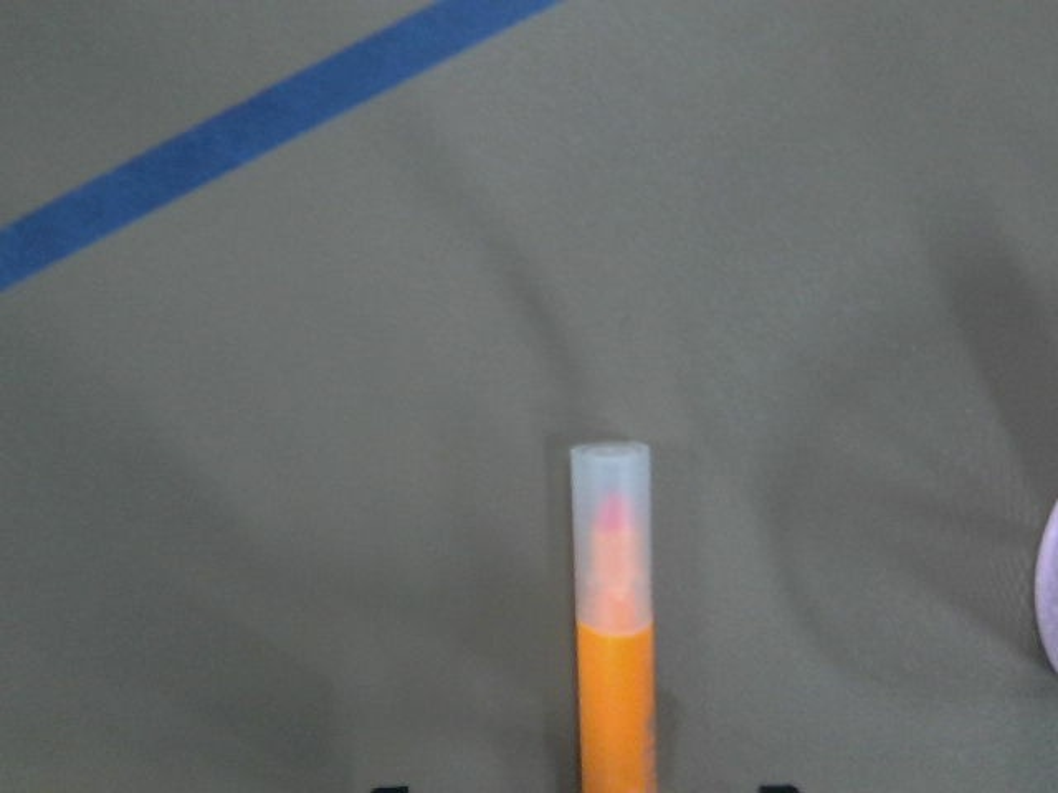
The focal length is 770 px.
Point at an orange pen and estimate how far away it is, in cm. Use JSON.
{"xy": [612, 471], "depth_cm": 14.8}
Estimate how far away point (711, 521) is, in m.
0.16
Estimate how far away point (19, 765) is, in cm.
16.0
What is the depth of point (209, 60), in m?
0.14
